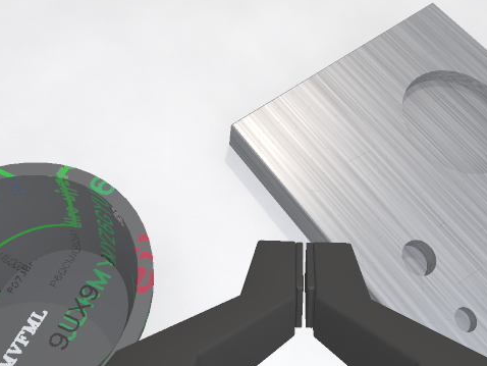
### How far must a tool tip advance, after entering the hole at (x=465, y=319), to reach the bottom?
0.2 inches

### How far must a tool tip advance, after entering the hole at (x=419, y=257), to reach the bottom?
0.3 inches

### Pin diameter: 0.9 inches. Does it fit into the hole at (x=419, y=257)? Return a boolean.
false

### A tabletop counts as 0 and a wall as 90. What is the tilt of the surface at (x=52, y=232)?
76 deg

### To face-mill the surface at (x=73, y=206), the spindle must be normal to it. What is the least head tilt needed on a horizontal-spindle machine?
10 deg

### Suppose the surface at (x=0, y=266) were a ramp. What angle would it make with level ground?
75 deg

